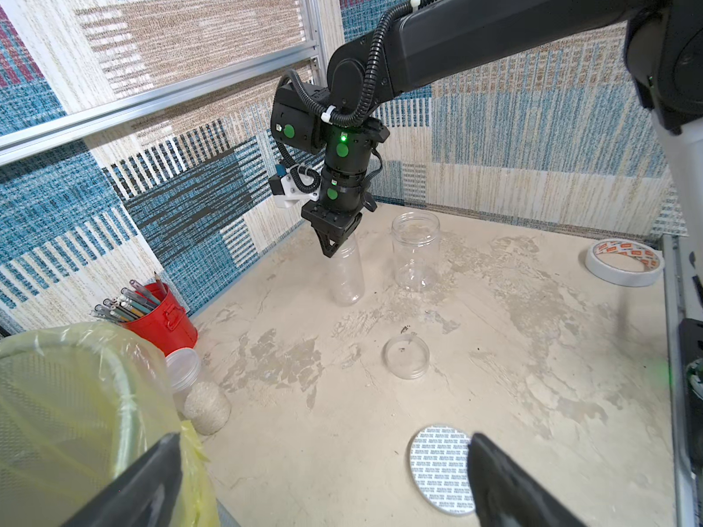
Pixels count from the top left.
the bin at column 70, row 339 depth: 7.5 inches
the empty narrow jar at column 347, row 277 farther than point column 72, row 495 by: 10.9 inches
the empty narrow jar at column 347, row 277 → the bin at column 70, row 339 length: 15.0 inches
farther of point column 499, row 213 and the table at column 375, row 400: point column 499, row 213
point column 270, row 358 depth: 19.4 inches
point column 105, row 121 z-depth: 17.0 inches
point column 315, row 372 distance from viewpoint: 18.2 inches
